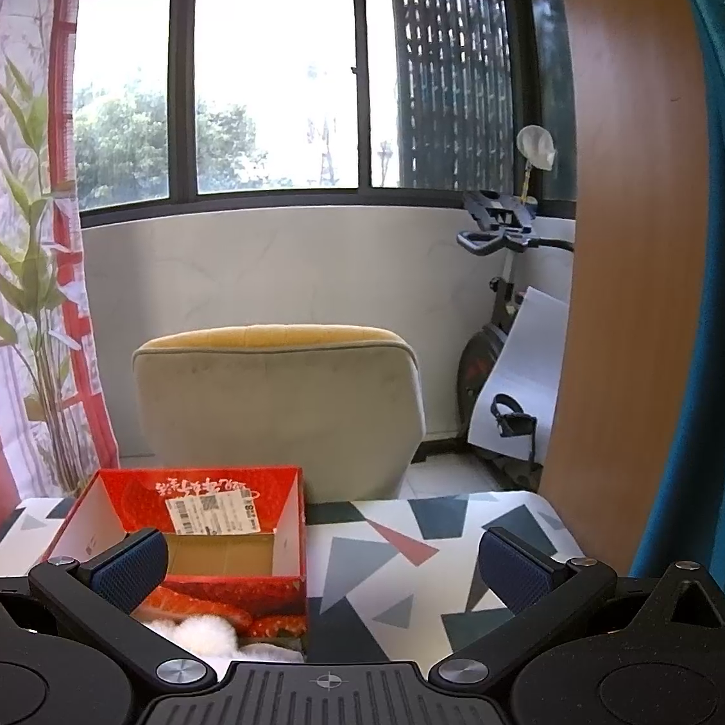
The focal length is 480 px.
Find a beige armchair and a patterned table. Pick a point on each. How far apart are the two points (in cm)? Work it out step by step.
Beige armchair: at (278, 407), depth ≈ 67.1 cm
Patterned table: at (383, 559), depth ≈ 66.6 cm
Difference in the image plane ≈ 26.6 cm
Depth difference = 67.1 − 66.6 = 0.5 cm
Straight-line distance = √(difference in the image plane² + depth difference²) = √(26.6² + 0.5²) = 26.6 cm
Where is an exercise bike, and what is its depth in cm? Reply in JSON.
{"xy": [502, 326], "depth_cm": 156.8}
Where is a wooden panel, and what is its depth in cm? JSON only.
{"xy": [629, 258], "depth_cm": 53.2}
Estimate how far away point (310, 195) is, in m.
1.774
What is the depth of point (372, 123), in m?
1.717
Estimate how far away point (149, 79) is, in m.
1.516
